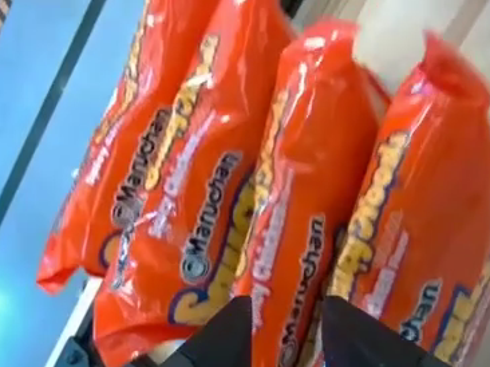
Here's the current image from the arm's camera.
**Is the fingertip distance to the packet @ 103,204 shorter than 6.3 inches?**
Yes.

